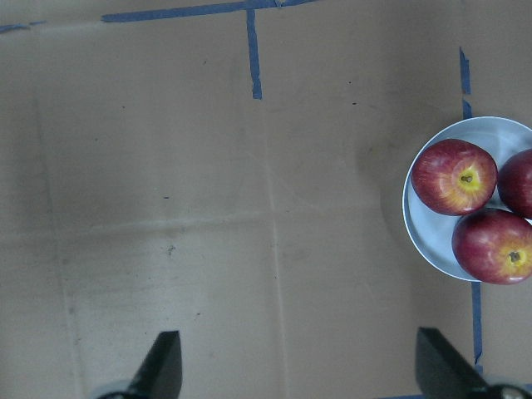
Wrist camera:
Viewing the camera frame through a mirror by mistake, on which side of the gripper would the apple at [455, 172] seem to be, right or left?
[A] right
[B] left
[B]
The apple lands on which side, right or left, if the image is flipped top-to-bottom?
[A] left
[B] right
[B]
